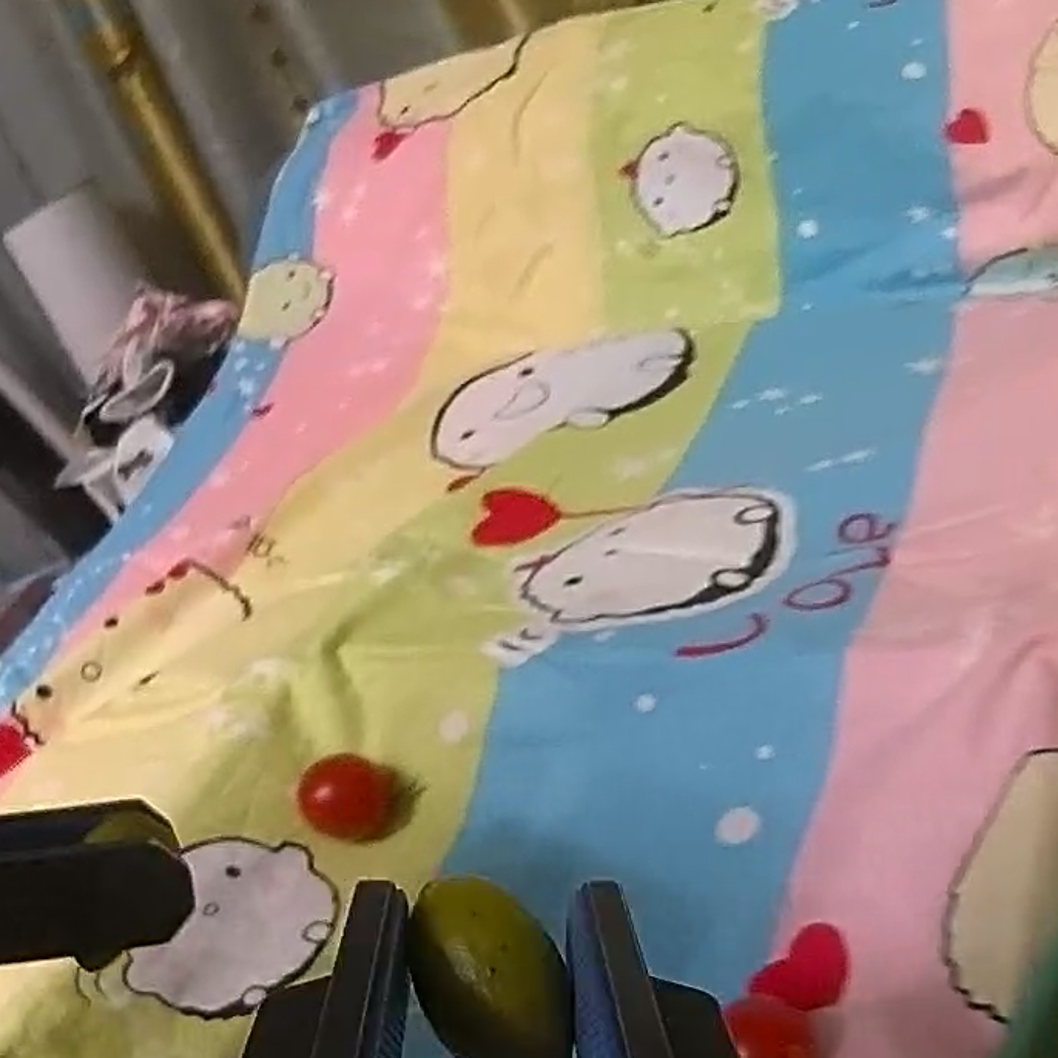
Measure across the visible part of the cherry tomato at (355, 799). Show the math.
Real span ≈ 3.6 cm
Opposite edges: (297, 785), (396, 809)
Span in the image = √((396 − 297)² + (809 − 785)²) = 102 px
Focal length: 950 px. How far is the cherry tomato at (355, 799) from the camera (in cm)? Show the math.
Depth = focal length × real span ÷ span in the image = 950 × 3.6 ÷ 102 = 33.5 cm
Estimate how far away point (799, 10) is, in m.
0.476
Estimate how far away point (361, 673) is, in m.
0.368
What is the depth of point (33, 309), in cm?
139.1
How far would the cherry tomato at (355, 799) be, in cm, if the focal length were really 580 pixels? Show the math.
Depth = focal length × real span ÷ span in the image = 580 × 3.6 ÷ 102 = 20.5 cm
